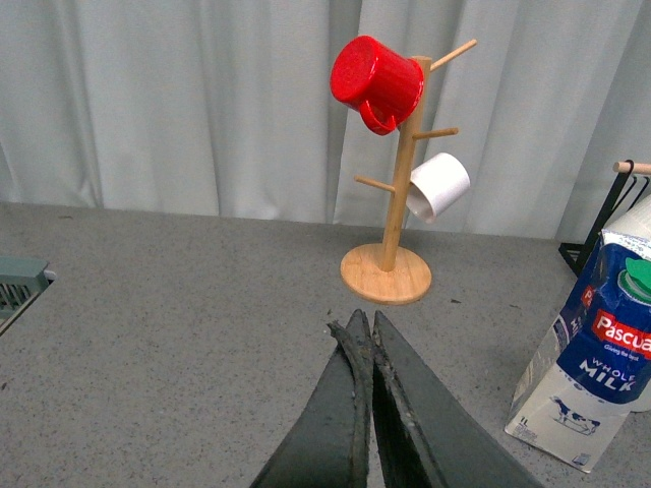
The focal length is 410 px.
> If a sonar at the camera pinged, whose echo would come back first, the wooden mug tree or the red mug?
the red mug
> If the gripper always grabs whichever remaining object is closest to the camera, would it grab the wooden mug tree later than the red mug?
yes
